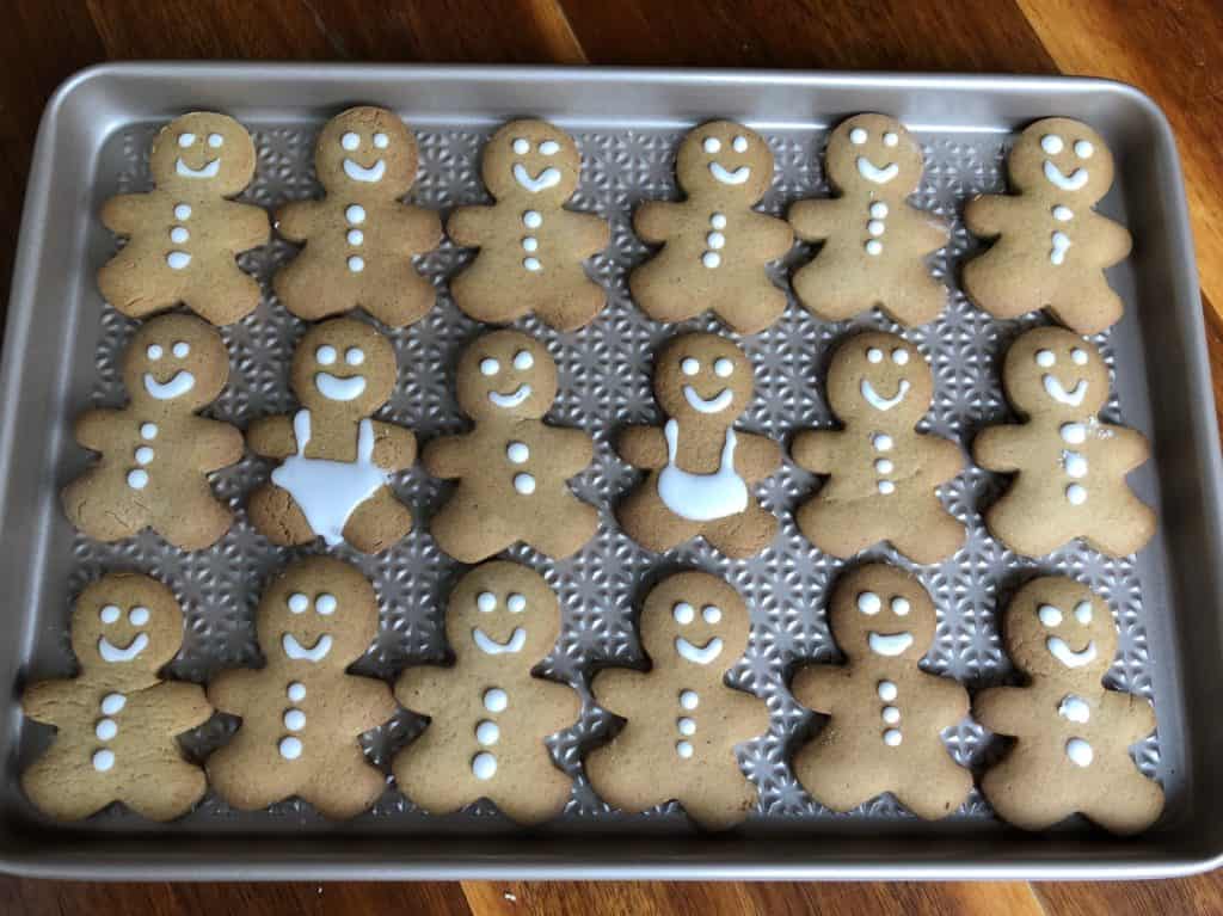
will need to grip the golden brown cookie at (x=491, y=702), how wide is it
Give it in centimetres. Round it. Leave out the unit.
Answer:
6
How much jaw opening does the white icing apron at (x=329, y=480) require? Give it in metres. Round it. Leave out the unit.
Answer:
0.05
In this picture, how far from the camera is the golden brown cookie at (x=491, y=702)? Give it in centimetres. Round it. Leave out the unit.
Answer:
51
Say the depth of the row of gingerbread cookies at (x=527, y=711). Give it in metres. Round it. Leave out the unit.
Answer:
0.51
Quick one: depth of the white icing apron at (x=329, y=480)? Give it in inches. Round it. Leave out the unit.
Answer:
21
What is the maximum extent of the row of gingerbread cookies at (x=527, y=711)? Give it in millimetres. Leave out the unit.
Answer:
385
